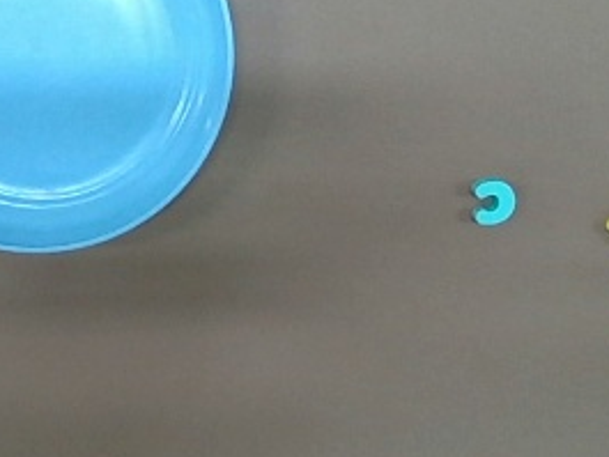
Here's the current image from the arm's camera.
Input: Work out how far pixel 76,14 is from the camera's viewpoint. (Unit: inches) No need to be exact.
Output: About 17 inches
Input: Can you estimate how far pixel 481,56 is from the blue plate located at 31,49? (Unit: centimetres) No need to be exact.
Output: About 23 centimetres
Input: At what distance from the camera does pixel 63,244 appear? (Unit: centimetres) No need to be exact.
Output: About 45 centimetres
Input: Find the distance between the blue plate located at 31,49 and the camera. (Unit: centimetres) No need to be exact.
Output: About 43 centimetres
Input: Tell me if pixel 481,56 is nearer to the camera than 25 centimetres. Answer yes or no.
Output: No
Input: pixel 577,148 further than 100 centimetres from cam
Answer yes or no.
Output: No
